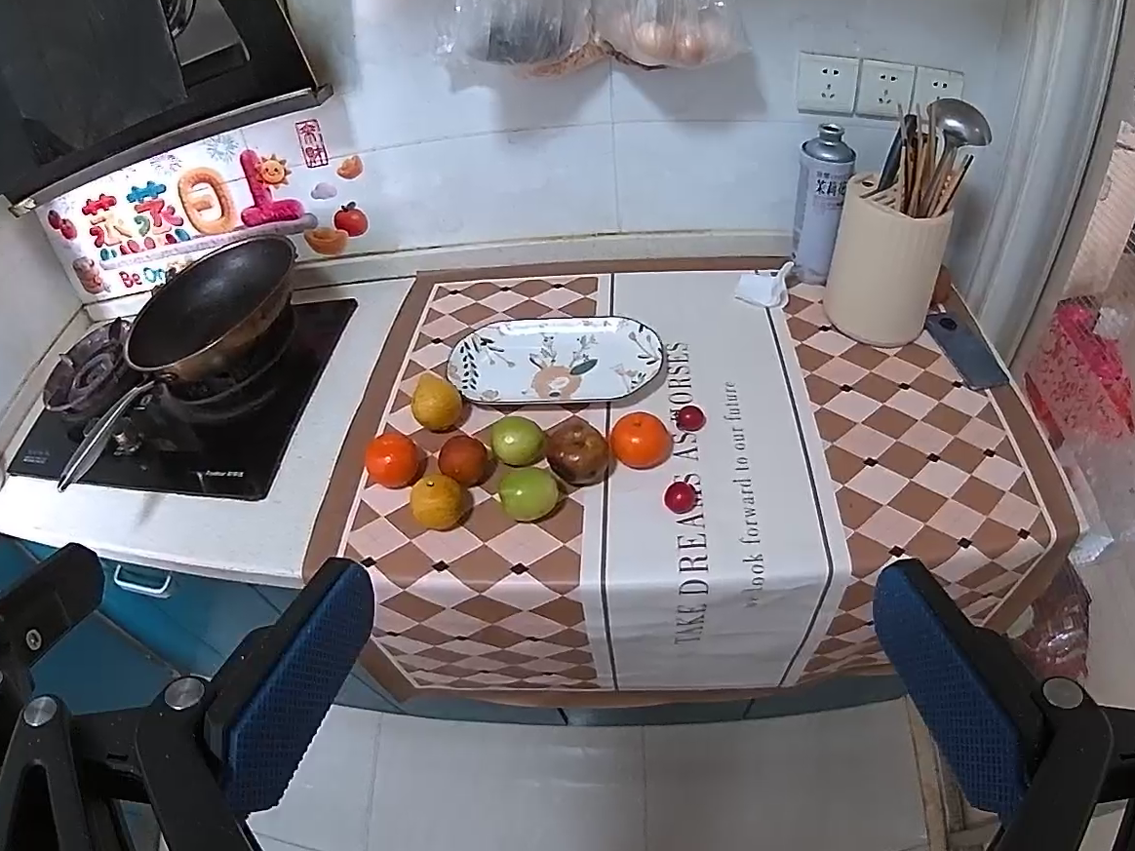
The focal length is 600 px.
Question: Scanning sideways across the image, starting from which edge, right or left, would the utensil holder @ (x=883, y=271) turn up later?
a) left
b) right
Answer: a)

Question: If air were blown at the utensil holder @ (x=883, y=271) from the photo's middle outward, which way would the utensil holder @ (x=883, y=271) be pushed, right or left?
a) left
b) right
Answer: b)

